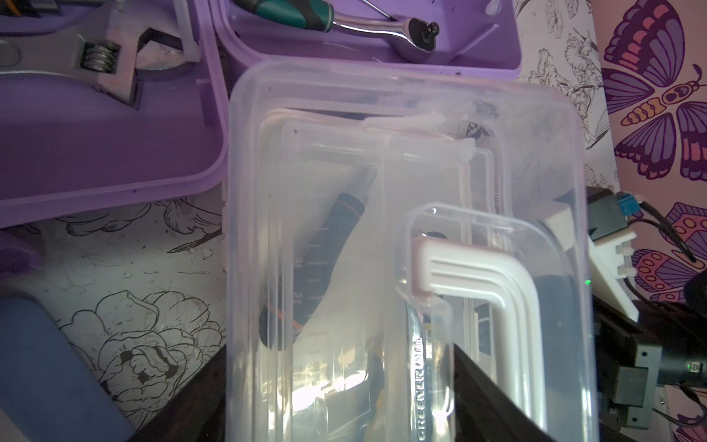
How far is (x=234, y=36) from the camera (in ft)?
0.42

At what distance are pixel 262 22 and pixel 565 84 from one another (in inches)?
18.48

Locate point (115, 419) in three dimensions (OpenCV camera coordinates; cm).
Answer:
(-14.4, 12.0, 15.6)

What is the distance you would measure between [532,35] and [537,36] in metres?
0.01

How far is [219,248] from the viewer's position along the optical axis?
0.18 meters

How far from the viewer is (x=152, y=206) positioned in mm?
170

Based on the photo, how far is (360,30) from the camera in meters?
0.23

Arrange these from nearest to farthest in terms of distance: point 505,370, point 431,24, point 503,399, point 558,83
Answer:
point 503,399
point 505,370
point 431,24
point 558,83

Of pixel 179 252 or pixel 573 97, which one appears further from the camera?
pixel 573 97

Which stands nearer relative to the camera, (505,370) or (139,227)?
(505,370)

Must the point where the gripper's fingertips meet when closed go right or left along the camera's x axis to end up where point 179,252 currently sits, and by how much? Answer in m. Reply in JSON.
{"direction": "left", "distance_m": 0.116}

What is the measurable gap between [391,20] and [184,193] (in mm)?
258

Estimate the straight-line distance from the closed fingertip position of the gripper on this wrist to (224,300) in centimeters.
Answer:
12.6

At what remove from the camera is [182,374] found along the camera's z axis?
172 millimetres

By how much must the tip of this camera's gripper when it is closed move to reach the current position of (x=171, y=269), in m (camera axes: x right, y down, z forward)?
(-0.119, -0.016, 0.077)

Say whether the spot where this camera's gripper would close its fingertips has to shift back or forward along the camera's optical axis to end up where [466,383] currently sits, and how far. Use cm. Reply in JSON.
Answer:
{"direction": "back", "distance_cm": 2.0}

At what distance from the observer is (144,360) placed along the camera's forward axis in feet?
0.54

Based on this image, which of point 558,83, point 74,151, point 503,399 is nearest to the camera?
point 503,399

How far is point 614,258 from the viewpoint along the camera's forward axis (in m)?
0.17

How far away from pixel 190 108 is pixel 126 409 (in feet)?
0.64

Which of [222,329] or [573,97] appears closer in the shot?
[222,329]

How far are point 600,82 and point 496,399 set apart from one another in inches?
25.01

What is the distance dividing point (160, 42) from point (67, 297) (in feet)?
0.54

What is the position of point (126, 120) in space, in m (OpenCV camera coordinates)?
(-0.145, -0.060, 0.165)

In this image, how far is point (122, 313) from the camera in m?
0.16

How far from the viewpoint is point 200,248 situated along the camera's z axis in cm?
18.0

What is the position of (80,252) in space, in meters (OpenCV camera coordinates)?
(-0.164, 0.021, 0.154)
